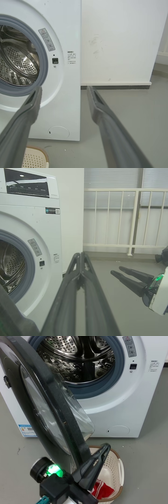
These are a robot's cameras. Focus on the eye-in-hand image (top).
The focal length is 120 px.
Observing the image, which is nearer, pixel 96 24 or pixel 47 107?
pixel 47 107

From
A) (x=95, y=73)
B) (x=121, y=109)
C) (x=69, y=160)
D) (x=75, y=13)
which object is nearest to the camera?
(x=75, y=13)

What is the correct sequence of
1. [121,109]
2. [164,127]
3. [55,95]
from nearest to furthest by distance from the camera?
1. [55,95]
2. [164,127]
3. [121,109]

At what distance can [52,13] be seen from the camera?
1.146 ft

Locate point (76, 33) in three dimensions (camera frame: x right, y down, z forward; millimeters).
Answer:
(-26, -166, 383)

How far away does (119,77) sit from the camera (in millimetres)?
1143

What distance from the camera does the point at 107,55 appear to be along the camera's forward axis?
1037 millimetres

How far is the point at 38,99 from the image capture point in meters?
0.096

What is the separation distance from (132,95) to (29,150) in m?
0.937

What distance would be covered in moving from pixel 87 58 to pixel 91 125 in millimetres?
554

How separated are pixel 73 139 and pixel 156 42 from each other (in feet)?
3.181

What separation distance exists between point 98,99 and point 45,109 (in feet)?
1.583

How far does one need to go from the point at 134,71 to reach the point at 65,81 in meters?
0.848

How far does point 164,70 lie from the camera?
4.900ft

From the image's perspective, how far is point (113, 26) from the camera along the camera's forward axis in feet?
3.057

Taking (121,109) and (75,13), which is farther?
(121,109)

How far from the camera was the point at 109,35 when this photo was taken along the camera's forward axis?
3.154 feet

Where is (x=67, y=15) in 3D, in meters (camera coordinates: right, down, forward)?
(-0.053, -0.214, 0.356)

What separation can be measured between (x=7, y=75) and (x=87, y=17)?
2.324ft

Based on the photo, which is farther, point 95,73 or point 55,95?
point 95,73

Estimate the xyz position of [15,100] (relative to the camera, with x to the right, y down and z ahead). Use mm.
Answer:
(-333, 83, 517)

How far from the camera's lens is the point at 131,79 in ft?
3.803

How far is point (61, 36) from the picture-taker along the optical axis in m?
0.383
